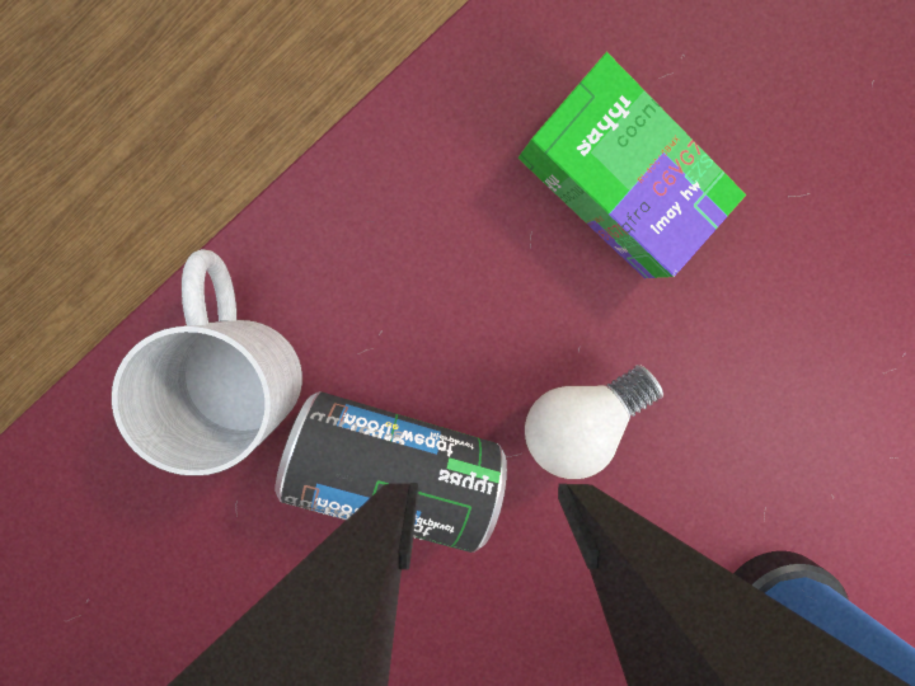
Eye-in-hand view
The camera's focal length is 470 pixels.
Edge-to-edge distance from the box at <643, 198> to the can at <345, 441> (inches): 6
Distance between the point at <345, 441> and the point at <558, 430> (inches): 5
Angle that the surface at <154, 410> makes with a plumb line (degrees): 1
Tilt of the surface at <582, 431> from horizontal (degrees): 18
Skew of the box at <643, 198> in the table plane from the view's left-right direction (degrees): 41
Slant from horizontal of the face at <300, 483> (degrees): 14
